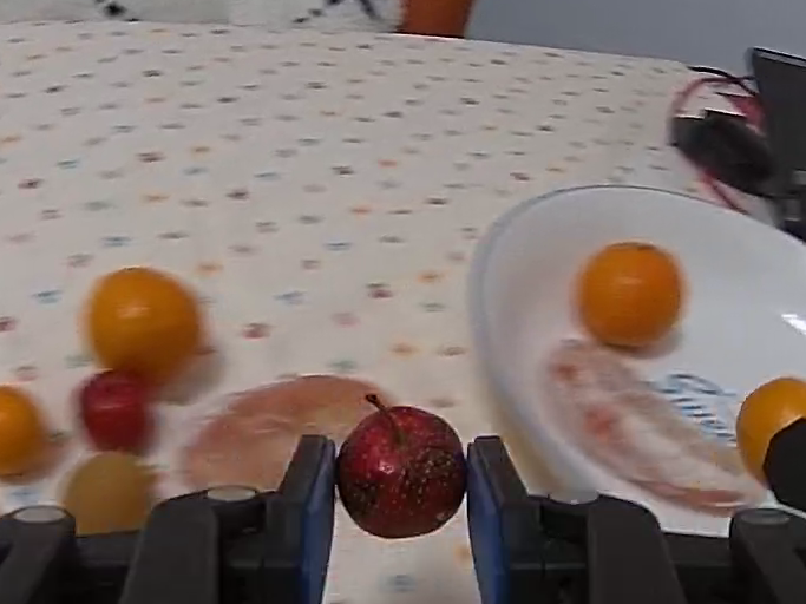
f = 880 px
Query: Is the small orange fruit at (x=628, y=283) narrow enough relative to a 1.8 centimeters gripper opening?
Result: no
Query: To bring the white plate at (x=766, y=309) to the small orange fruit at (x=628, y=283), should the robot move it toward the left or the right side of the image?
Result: left
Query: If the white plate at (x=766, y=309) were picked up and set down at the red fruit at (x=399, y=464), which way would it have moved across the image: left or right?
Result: left
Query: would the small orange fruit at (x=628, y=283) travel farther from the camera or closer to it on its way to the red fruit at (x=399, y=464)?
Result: closer
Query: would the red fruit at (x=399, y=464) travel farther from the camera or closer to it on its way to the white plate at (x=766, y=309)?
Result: farther
